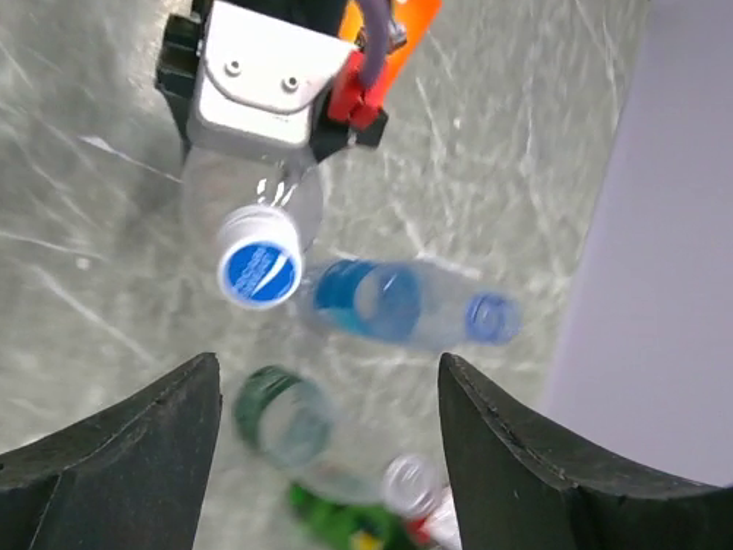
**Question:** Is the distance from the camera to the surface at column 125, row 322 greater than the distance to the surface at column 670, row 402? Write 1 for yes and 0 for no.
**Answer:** 0

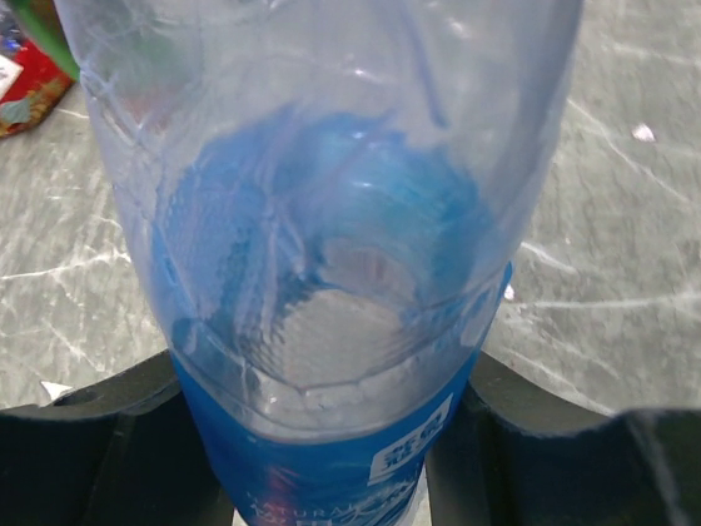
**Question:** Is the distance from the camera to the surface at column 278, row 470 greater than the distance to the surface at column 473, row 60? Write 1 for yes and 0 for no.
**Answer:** 0

